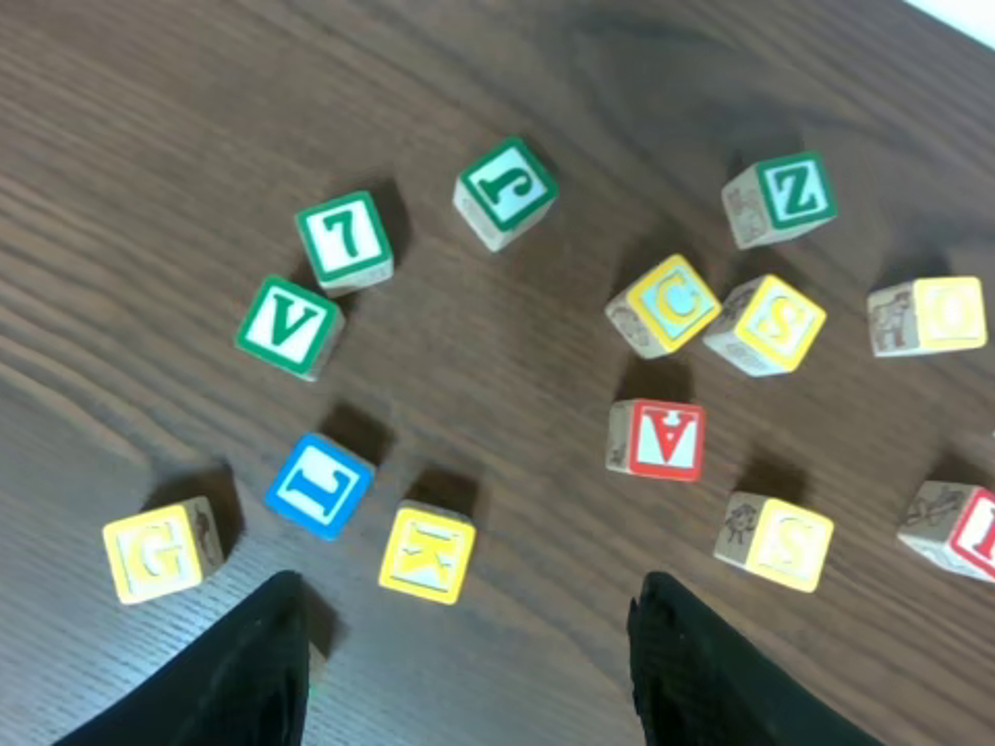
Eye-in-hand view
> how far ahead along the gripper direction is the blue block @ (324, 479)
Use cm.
That'd be 13.6 cm.
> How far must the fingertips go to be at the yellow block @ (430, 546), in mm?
Looks like 159 mm.
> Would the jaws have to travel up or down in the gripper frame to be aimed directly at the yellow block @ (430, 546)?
Go down.
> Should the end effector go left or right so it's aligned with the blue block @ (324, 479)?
I'd say left.
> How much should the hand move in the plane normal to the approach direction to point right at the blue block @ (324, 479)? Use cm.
The gripper should go 5.2 cm left and 7.3 cm down.
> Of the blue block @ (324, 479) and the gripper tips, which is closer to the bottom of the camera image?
The gripper tips are closer to the bottom edge than the blue block @ (324, 479).
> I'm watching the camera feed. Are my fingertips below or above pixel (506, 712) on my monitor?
In the photo, the fingertips are above pixel (506, 712).
